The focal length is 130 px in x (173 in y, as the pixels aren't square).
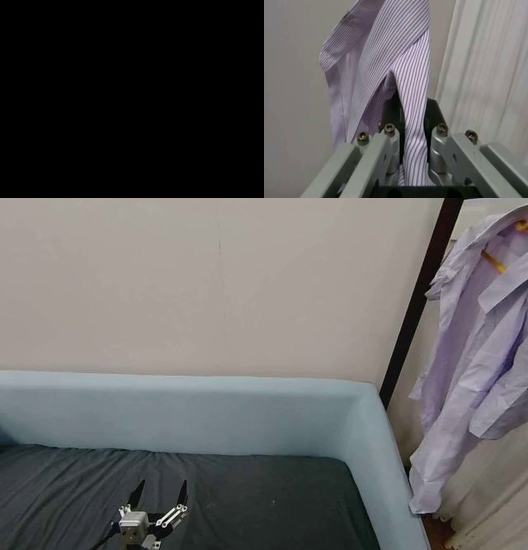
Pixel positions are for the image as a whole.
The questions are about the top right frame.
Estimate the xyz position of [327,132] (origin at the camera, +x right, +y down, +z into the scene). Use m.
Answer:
(-0.294, 0.106, 0.579)

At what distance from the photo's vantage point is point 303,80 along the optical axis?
1.672ft

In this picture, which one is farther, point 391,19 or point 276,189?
point 276,189

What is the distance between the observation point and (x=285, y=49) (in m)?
0.475

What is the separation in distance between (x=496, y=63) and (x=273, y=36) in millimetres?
804

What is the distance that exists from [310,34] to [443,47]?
2.028 feet

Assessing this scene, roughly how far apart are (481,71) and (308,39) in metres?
0.677

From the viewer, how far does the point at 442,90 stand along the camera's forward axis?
71.0cm

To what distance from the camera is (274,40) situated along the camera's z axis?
1.524ft

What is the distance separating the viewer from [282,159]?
536 mm

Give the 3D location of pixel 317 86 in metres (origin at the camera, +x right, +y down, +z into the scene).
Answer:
(-0.311, -0.040, 0.533)

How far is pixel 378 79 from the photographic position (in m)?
0.133

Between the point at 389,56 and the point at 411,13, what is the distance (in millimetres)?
33

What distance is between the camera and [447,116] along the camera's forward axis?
664 mm

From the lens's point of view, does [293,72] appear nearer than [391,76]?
No

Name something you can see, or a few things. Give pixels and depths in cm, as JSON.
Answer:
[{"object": "shirt", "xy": [413, 74], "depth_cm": 11.3}]

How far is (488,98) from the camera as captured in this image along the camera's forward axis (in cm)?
50.6

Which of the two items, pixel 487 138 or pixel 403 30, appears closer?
pixel 403 30
